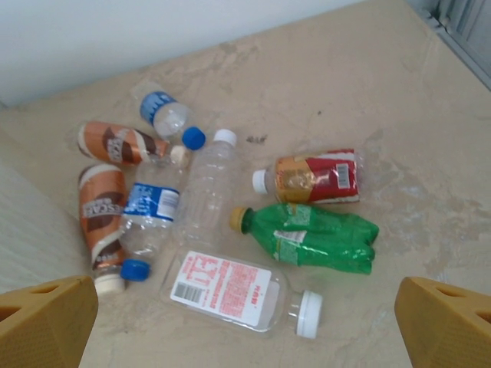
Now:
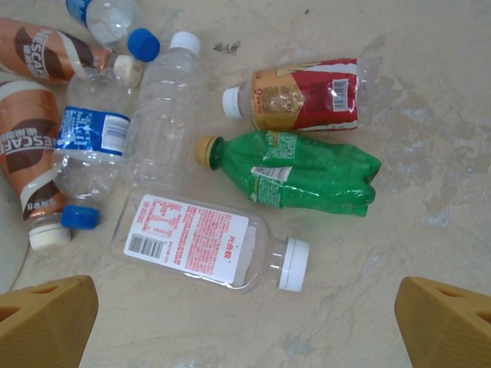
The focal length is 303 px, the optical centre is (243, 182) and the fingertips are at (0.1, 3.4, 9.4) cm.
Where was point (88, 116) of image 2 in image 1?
[149, 190]
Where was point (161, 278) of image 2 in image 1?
[196, 326]
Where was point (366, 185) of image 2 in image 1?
[367, 246]
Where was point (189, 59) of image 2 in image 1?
[227, 148]
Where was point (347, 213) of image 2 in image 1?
[355, 271]
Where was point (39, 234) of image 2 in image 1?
[102, 282]
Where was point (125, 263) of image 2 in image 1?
[167, 311]
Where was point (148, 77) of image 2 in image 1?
[197, 162]
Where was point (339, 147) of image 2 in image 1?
[345, 216]
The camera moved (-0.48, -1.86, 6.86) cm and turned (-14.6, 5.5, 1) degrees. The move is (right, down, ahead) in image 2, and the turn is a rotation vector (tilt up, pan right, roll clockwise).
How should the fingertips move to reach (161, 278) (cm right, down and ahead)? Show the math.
Match in image 1: (196, 326)
Lens distortion: small
Corrected for the turn = (196, 326) rotated by (14.6, -5.5, -1) degrees = (172, 243)
Shift in y = 243 - 278 = -35 px
Pixels from centre = 243 - 182 = 61 px
Depth = (focal length * move down - pixels from centre * move ahead) / shift = (303 * (-1.86) - 61 * 6.86) / (-35) = (-563.58 - 418.46) / (-35) = -982.04 / (-35) = 28.1 cm
Right of the camera = (x - centre x) * depth / focal length = (161 - 243) * 28.1 / 303 = -7.6 cm
Down from the camera = (y - centre y) * depth / focal length = (278 - 182) * 28.1 / 303 = 8.9 cm
From the fingertips = (right, down, depth) - fingertips = (-7.6, 8.9, 28.1) - (0.1, 3.4, 9.4) = (-7.7, 5.5, 18.7) cm
Between the fingers? no
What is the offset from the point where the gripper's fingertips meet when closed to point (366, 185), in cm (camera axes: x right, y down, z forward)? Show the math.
Match in image 1: (367, 246)
Lens distortion: small
Corrected for the turn = (367, 246) rotated by (14.6, -5.5, -1) degrees = (332, 165)
Shift in x = 332 - 366 = -34 px
Pixels from centre = 332 - 243 = 89 px
Depth = (focal length * move right - pixels from centre * move ahead) / shift = (303 * (-0.48) - 89 * 6.86) / (-34) = (-145.44 - 610.54) / (-34) = -755.98 / (-34) = 22.2 cm
Right of the camera = (x - centre x) * depth / focal length = (366 - 243) * 22.2 / 303 = 9.0 cm
Down from the camera = (y - centre y) * depth / focal length = (185 - 182) * 22.2 / 303 = 0.2 cm
From the fingertips = (right, down, depth) - fingertips = (9.0, 0.2, 22.2) - (0.1, 3.4, 9.4) = (8.9, -3.2, 12.8) cm
Between the fingers? no
